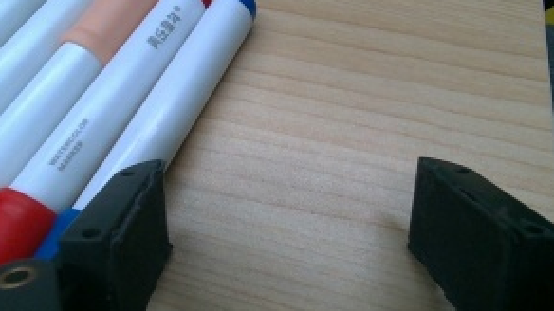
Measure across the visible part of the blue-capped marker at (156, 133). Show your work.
Physical size ≈ 1.4 cm
Edges: (133, 117), (177, 148)
Size in pixels = √((177 − 133)² + (148 − 117)²) = 54 px
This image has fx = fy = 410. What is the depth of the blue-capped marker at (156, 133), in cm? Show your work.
Distance = focal length × physical size ÷ size in pixels = 410 × 1.4 ÷ 54 = 10.6 cm
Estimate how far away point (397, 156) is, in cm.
11.8
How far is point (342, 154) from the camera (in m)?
0.12
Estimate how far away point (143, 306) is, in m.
0.07
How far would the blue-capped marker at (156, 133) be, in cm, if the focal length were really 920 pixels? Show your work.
Distance = focal length × physical size ÷ size in pixels = 920 × 1.4 ÷ 54 = 23.9 cm
